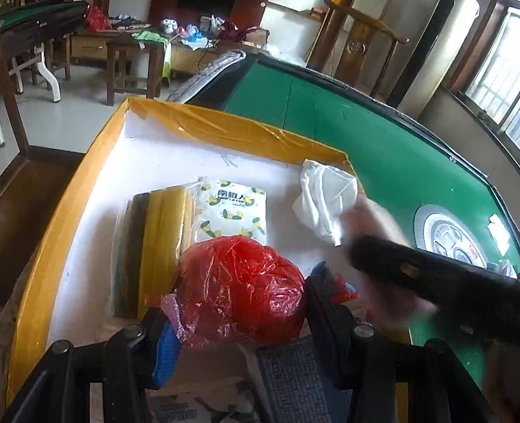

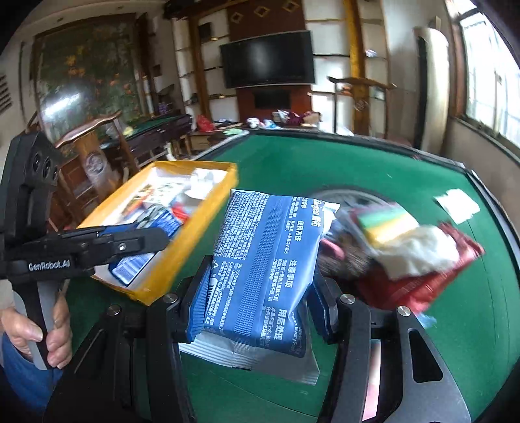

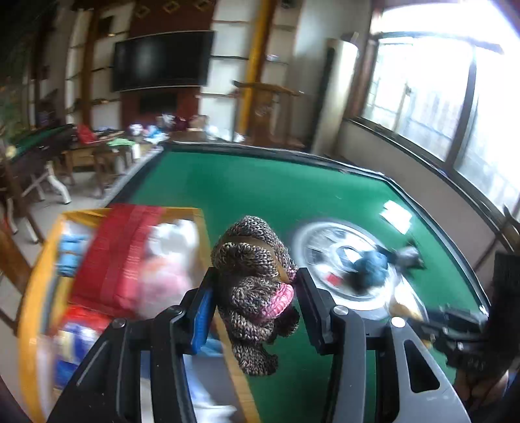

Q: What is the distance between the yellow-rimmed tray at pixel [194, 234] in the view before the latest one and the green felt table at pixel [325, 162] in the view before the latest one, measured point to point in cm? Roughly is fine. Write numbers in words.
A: Thirty-five centimetres
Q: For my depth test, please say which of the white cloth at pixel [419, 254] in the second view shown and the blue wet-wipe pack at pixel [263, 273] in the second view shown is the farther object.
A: The white cloth
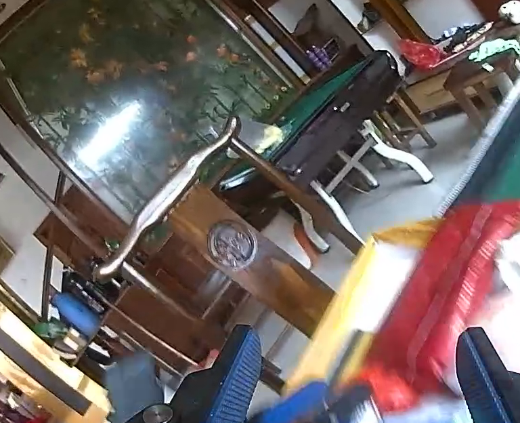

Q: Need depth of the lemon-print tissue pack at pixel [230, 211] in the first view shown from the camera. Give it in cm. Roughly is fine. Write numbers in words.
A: Eighteen centimetres
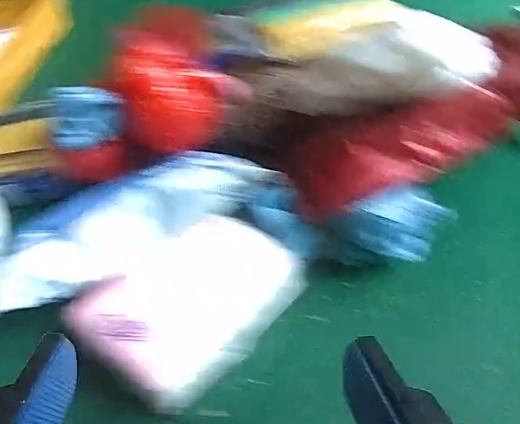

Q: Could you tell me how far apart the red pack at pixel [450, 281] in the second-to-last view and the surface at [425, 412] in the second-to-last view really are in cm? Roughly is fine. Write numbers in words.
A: Ten centimetres
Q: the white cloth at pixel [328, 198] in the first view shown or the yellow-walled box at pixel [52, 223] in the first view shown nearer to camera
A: The yellow-walled box
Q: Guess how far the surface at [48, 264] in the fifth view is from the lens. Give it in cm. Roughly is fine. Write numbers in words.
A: Eighteen centimetres
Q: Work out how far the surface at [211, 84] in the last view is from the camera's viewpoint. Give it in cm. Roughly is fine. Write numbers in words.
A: Twenty-two centimetres
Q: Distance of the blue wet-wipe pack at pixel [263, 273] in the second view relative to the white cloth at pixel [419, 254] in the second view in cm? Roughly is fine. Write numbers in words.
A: Fifteen centimetres
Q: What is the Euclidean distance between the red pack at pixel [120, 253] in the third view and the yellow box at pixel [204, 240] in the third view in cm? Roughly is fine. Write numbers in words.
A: Ten centimetres
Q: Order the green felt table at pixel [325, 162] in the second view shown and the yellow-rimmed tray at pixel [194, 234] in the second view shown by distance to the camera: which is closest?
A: The yellow-rimmed tray
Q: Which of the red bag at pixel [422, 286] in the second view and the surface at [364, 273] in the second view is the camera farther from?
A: The surface at [364, 273] in the second view
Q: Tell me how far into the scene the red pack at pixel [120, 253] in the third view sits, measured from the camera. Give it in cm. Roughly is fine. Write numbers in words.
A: Eighteen centimetres
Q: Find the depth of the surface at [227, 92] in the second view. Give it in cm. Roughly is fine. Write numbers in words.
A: Two hundred fifty-one centimetres
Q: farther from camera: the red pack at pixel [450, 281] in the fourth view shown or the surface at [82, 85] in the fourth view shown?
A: The surface at [82, 85] in the fourth view shown
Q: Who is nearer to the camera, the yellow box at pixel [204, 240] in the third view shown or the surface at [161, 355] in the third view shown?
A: The surface at [161, 355] in the third view shown
